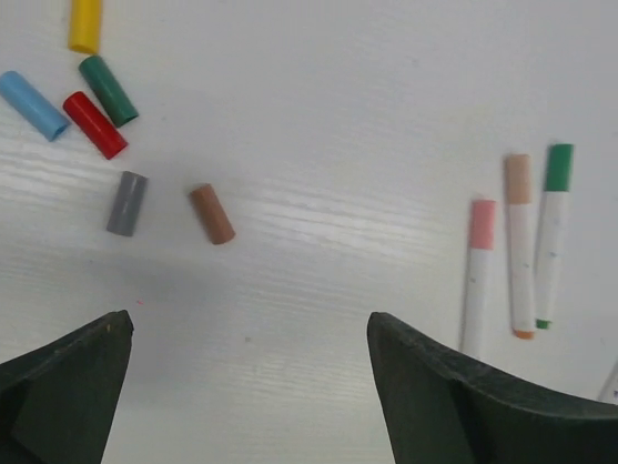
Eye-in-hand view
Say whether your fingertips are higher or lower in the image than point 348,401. Higher
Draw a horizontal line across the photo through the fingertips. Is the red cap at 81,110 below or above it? Above
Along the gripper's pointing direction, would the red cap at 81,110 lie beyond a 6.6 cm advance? Yes
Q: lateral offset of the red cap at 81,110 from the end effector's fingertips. Left by 7.7 cm
